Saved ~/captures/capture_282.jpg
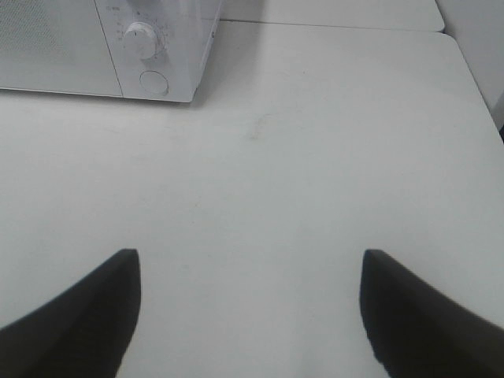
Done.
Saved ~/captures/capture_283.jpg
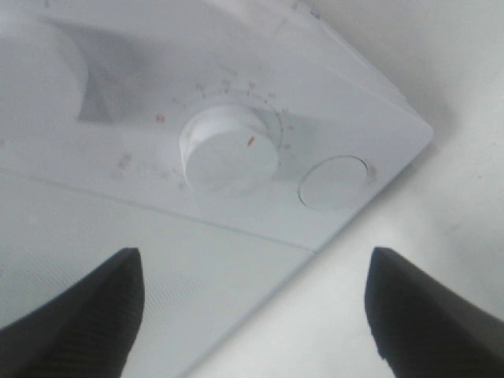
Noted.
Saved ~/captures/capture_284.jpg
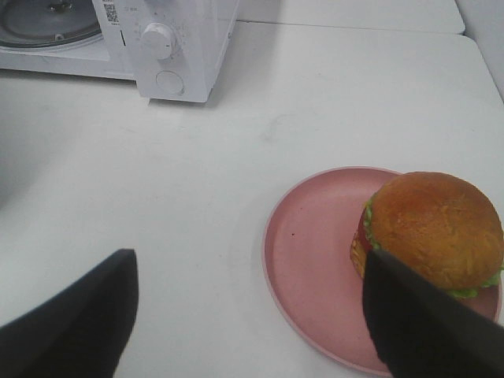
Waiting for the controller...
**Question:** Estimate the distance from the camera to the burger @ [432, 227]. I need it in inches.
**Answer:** 11.4 inches

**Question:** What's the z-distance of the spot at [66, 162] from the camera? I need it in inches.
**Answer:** 18.7 inches

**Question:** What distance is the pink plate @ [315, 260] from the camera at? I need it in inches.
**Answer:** 14.7 inches

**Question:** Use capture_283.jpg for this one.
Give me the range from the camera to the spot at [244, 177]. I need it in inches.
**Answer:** 6.0 inches

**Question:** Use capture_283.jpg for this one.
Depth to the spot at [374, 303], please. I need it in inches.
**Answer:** 4.5 inches

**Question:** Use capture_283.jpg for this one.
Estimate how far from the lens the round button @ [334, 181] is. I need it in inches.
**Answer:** 7.5 inches

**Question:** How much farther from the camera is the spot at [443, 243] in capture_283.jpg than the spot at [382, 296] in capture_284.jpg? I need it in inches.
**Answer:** 3.0 inches

